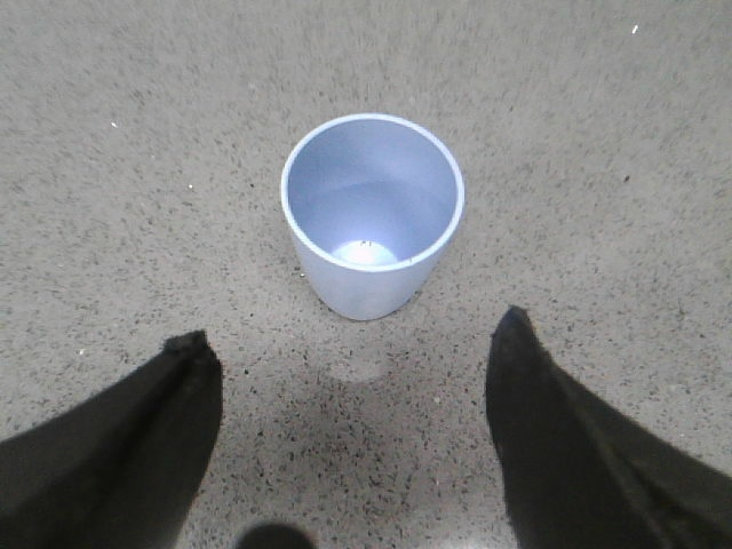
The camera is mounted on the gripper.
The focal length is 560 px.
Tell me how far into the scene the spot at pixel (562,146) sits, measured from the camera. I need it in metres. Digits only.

0.383

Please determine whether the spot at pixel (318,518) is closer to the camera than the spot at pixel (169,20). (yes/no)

Yes

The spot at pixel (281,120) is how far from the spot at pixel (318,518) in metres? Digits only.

0.246

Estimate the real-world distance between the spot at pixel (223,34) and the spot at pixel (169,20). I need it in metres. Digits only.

0.043

